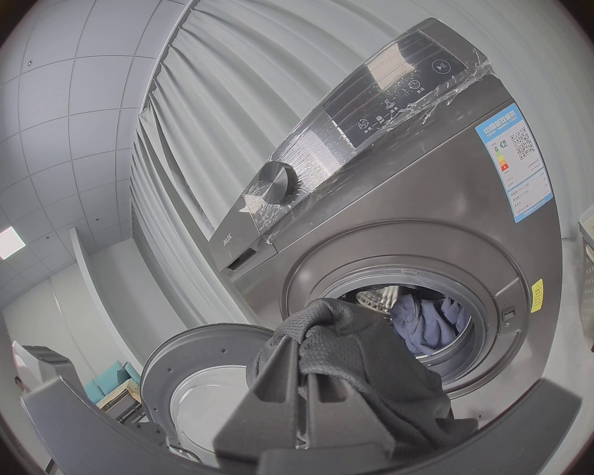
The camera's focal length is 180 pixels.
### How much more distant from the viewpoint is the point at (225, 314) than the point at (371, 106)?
127.9 cm, approximately.

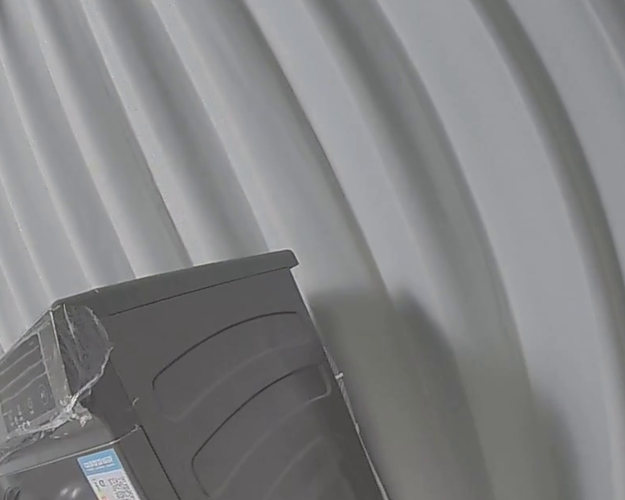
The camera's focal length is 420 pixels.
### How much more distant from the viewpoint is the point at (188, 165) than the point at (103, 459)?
62.2 cm, approximately.

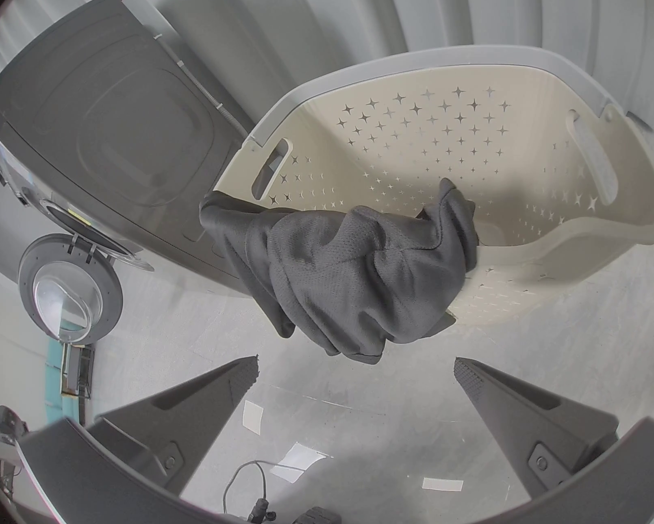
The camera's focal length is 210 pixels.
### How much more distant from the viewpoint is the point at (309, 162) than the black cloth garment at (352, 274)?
20.7 cm, approximately.

